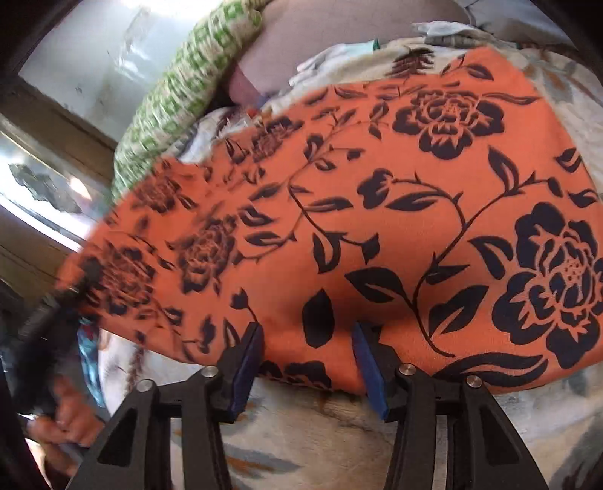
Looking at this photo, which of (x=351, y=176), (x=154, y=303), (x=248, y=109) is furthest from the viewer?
(x=248, y=109)

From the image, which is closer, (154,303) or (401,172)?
(401,172)

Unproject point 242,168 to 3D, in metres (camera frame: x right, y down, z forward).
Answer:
(-0.067, -0.103, 0.224)

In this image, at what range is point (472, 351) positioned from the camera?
2.98 inches

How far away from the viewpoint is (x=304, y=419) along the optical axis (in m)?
0.116

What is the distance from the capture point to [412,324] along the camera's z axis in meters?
0.096

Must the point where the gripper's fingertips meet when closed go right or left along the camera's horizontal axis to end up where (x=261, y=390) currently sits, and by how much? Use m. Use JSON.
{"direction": "left", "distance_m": 0.031}

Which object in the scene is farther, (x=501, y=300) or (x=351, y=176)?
(x=351, y=176)

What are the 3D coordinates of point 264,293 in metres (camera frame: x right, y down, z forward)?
(-0.024, 0.017, 0.136)

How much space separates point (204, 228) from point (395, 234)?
0.565 ft

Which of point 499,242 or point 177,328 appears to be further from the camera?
point 177,328

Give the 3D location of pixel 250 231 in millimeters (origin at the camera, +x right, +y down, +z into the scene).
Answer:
(-41, -25, 167)

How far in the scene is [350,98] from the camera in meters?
0.171

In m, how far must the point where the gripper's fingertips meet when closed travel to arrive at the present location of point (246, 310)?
0.040

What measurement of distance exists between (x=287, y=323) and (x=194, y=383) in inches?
2.65

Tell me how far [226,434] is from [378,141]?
0.244m

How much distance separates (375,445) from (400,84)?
264 millimetres

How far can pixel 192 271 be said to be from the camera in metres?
0.182

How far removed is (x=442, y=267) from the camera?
0.093 m

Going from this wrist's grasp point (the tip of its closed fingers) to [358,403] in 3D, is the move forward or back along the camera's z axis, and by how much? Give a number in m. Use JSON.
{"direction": "back", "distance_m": 0.024}

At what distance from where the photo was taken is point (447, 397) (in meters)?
0.060

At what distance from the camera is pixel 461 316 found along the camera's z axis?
0.084m

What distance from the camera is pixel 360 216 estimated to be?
0.127m

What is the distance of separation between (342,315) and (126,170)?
68.8cm

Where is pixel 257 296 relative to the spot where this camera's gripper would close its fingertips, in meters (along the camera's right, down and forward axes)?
(-0.030, -0.017, 0.008)

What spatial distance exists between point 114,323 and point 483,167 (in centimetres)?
30.3

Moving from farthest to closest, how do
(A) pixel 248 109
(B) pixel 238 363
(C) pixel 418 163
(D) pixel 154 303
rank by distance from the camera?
(A) pixel 248 109 → (D) pixel 154 303 → (C) pixel 418 163 → (B) pixel 238 363
